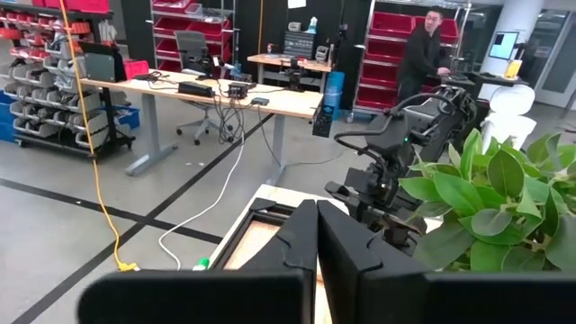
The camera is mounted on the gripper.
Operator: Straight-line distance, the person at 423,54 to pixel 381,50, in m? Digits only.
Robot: 0.95
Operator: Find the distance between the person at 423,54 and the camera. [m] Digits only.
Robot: 3.28
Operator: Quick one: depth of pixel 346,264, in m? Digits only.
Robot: 0.07
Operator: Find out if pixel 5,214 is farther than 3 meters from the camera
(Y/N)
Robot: N
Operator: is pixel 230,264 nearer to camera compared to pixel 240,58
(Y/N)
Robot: Y
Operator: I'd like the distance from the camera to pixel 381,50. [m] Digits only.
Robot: 4.13
